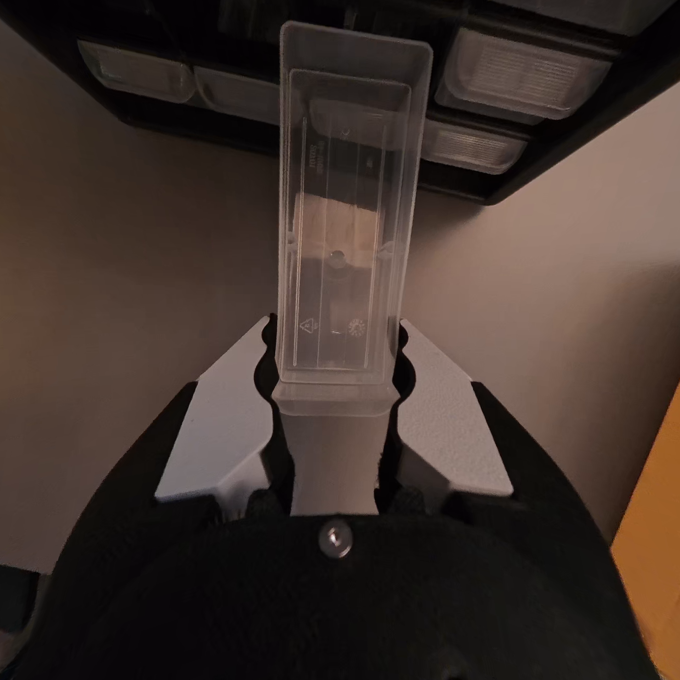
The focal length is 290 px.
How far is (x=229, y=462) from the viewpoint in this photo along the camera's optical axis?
0.067m

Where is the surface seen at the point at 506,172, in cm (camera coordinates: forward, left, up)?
(16.5, -9.6, 9.7)

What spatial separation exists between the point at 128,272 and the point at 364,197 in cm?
18.6

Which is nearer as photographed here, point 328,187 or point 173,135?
point 328,187

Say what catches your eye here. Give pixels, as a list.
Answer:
- clear plastic drawer (349, 205)

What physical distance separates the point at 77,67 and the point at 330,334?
19.1cm

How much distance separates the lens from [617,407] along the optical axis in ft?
0.727

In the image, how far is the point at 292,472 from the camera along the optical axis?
0.751 feet

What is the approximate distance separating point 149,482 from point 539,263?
0.255 m

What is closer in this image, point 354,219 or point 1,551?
point 354,219

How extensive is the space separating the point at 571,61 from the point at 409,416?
136mm

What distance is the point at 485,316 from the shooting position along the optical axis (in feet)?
0.706

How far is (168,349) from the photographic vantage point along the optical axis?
0.219 metres

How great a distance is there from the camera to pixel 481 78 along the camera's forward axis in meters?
0.108

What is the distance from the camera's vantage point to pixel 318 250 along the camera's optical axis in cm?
14.3

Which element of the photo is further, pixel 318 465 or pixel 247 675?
pixel 318 465

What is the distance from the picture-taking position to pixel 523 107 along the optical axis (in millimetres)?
112

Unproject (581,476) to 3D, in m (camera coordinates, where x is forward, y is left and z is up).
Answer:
(0.228, -0.193, -0.109)
